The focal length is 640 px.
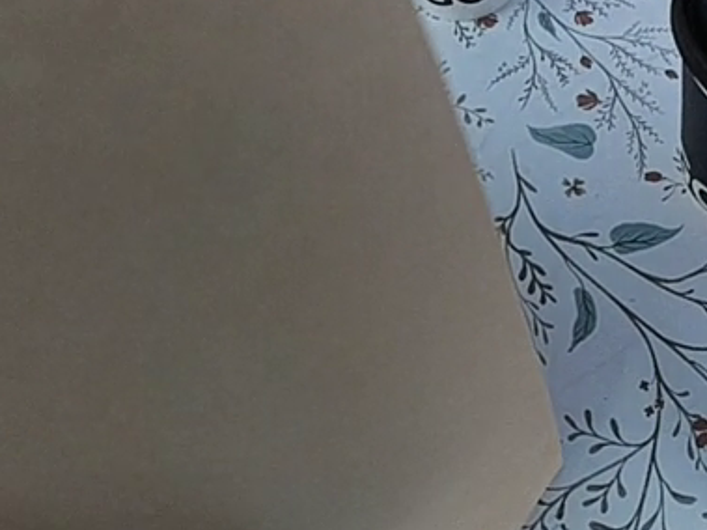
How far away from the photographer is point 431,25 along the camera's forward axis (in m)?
0.341

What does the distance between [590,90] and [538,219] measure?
0.248ft

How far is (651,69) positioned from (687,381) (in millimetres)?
157

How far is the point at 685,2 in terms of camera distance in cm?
17.1

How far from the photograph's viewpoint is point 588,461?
23.3 centimetres

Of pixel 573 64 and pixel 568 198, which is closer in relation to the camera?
pixel 568 198

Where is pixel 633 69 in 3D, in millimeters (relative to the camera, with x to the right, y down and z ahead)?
(140, -99, 289)

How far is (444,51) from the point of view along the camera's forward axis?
331 millimetres

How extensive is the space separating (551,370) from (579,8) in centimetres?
19.8

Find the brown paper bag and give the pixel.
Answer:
[103, 219]

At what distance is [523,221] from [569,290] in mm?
40

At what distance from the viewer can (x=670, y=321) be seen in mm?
242

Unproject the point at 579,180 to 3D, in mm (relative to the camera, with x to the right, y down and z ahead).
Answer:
(103, -40, 278)

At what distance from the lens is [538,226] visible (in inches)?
10.91

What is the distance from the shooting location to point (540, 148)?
0.952 feet

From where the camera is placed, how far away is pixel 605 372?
0.799 ft
